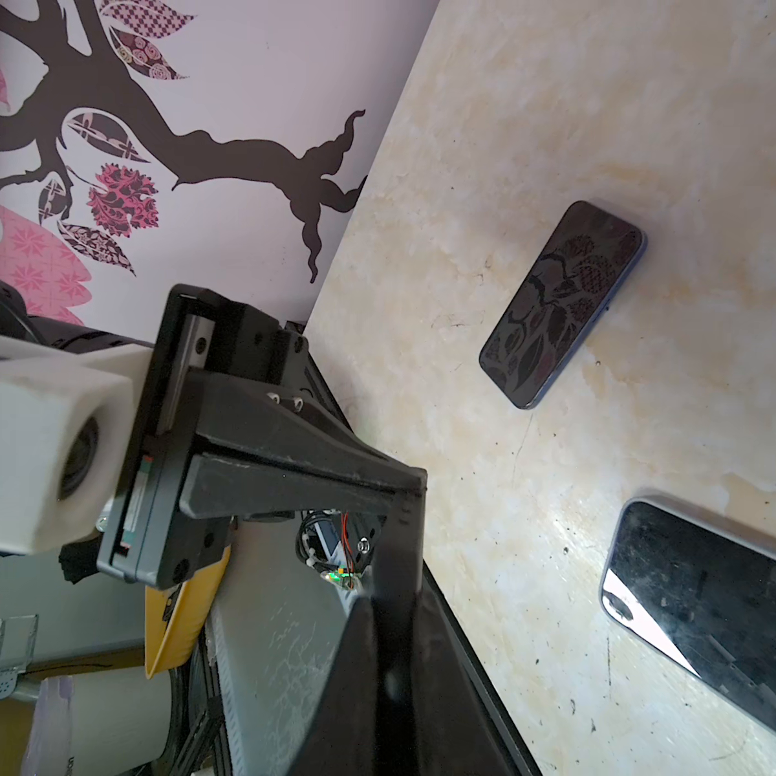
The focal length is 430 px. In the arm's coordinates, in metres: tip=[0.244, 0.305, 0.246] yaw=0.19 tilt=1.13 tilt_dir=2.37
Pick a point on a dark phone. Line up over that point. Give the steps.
Dark phone: at (565, 302)
Where the gripper would land: (717, 572)
Offset right in the picture ≈ -0.055 m
Offset up in the picture ≈ 0.174 m
Picture right, in the arm's axes = (cos(yaw), sin(yaw)) = (cos(0.19), sin(0.19)) = (0.982, 0.189)
Picture up, in the arm's axes = (-sin(yaw), cos(yaw)) = (-0.189, 0.982)
Move = offset right × picture right + offset up × picture up = -0.055 × (0.982, 0.189) + 0.174 × (-0.189, 0.982) = (-0.087, 0.160) m
Target = tip + move = (0.244, 0.305) + (-0.087, 0.160) = (0.157, 0.465) m
Distance to move = √((-0.087)² + 0.160²) = 0.182 m
Lined up to begin with (within 0.02 m)? 0.182 ≥ 0.02, so no
